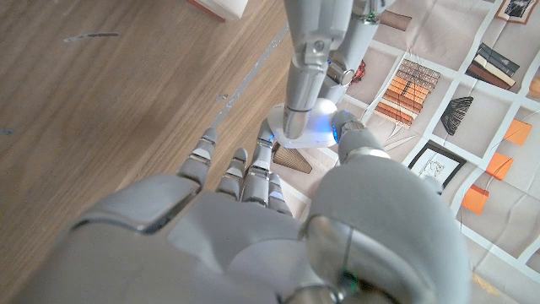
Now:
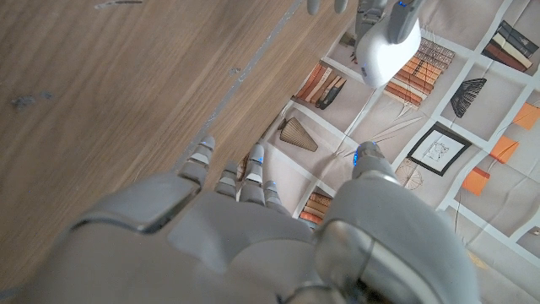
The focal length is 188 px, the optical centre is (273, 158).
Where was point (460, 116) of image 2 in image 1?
[451, 133]
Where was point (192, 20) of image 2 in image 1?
[174, 50]
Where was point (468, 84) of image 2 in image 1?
[456, 102]
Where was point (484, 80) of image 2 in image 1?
[471, 98]
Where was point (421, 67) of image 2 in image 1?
[409, 88]
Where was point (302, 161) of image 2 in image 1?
[296, 184]
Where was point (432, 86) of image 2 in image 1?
[421, 105]
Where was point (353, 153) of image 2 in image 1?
hidden
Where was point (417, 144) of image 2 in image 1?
[412, 163]
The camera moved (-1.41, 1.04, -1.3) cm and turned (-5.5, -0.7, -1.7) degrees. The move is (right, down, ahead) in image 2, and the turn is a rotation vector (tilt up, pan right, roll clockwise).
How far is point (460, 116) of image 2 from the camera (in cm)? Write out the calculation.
In image 1: (451, 133)
Lens distortion: small
With the camera's turn undone = (451, 133) rotated by (5.5, 0.7, 1.7) degrees = (459, 119)
Parallax in y = 119 - 116 = 3 px, too small to triangulate
Estimated depth ≈ 49.9 cm
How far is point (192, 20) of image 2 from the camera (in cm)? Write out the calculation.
In image 1: (174, 50)
Lens distortion: small, but non-square pixels can throw off triangulation
Estimated depth ≈ 22.1 cm
